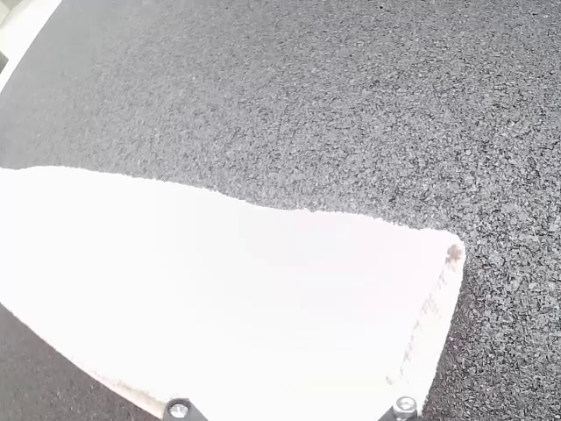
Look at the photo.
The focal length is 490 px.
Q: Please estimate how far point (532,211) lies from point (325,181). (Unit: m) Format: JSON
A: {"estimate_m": 0.090}
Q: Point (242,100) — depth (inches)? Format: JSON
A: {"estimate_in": 10.2}
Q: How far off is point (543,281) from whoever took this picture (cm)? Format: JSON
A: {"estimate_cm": 13.9}
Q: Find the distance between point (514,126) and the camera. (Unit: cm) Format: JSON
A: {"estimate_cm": 16.7}
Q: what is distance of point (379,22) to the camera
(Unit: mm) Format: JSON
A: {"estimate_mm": 231}
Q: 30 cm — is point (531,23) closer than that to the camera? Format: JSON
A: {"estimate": true}
